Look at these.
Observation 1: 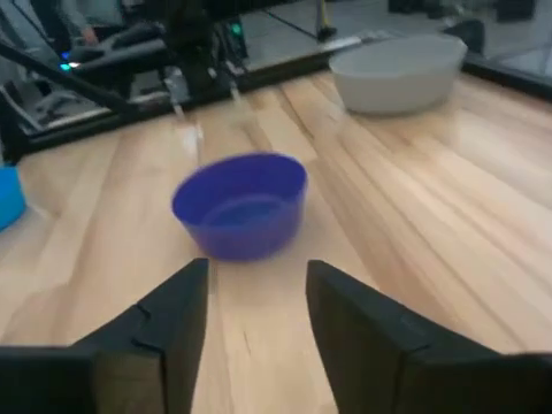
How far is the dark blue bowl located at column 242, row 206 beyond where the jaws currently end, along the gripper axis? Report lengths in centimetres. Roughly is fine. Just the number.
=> 25
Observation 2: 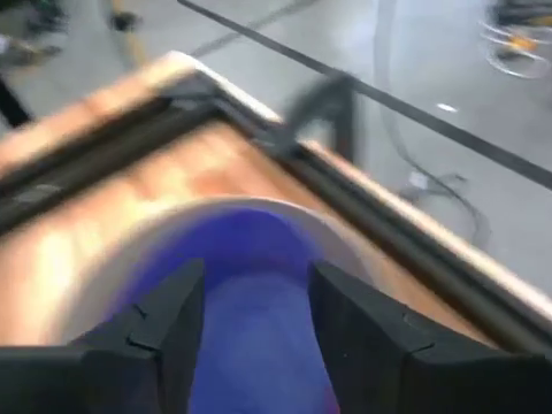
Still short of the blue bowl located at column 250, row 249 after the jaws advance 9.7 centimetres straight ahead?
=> no
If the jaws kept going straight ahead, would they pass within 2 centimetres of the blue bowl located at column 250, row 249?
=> no
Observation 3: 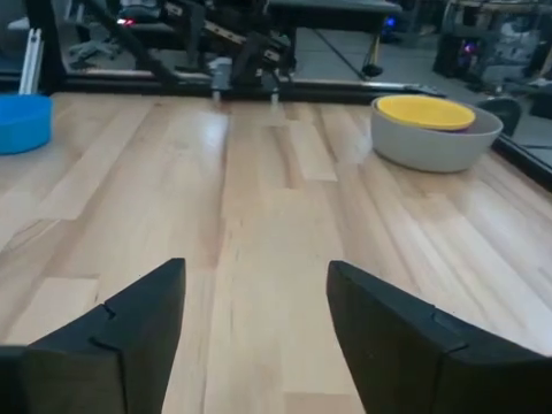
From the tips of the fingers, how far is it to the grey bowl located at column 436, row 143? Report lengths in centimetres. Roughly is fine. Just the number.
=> 41
